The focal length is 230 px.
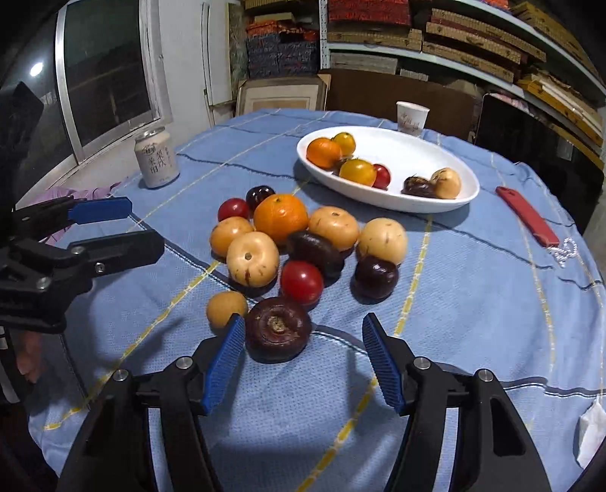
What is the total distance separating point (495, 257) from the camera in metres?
0.191

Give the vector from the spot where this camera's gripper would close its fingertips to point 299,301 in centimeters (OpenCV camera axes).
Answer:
(-0.4, -0.8, 2.3)

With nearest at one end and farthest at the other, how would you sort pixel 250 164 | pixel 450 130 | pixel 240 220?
pixel 240 220 → pixel 250 164 → pixel 450 130

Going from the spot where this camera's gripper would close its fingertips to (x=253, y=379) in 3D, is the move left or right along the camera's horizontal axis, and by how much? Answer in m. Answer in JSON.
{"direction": "left", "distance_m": 0.032}

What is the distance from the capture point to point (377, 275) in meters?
0.156

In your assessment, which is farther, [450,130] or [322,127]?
[450,130]

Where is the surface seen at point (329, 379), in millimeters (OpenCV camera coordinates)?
(15, 73, 127)

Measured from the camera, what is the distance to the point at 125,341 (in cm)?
13.7

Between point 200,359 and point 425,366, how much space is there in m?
0.083

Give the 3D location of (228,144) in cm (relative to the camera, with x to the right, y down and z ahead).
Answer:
(-15.3, -22.8, 41.1)

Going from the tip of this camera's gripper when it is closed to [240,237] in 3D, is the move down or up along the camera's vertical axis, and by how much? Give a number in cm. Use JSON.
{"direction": "up", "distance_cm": 5.2}

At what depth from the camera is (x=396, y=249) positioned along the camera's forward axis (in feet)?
0.553

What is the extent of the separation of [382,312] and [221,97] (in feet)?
5.543

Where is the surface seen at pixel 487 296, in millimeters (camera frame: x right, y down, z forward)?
(163, 34, 160)

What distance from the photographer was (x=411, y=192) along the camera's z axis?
230 mm

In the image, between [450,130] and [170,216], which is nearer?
[170,216]

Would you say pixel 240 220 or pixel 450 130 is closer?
pixel 240 220

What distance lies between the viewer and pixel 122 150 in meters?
0.870

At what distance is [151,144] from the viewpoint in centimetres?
25.8

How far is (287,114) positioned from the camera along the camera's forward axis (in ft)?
1.917

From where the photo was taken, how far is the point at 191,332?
0.149 metres

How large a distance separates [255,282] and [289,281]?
2.5 cm

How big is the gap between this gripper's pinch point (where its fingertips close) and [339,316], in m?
0.038

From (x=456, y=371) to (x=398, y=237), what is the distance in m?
0.110

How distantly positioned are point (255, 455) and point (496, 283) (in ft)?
0.792

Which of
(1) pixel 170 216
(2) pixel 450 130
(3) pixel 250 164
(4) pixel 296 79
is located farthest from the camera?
(4) pixel 296 79
